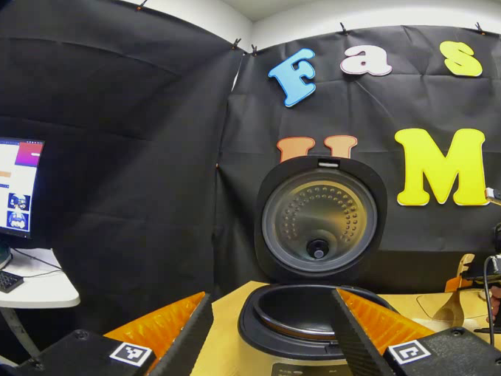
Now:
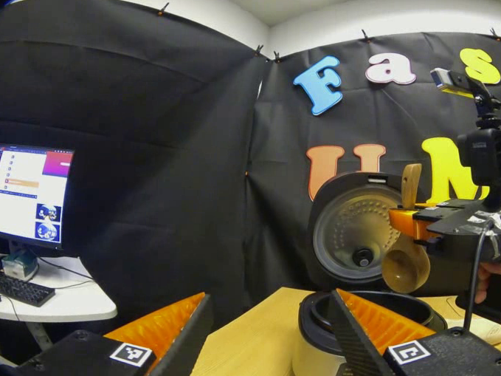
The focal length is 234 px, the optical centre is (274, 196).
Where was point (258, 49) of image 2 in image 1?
[236, 43]
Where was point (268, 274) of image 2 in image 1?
[238, 267]
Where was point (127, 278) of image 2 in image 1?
[94, 269]
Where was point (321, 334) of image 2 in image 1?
[258, 329]
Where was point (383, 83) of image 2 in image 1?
[357, 75]
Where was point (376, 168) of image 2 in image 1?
[347, 159]
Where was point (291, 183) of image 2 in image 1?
[260, 174]
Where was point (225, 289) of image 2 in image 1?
[196, 282]
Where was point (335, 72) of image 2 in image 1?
[309, 64]
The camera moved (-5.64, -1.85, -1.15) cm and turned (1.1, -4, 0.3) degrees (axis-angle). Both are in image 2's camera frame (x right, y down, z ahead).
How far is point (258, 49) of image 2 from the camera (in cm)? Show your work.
Same point in image 1: (236, 43)
Lens distortion: too large to triangulate
Depth by eye ≈ 107.9 cm
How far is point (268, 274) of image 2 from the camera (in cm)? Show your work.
Same point in image 1: (238, 267)
Lens distortion: too large to triangulate
Depth by eye ≈ 90.8 cm
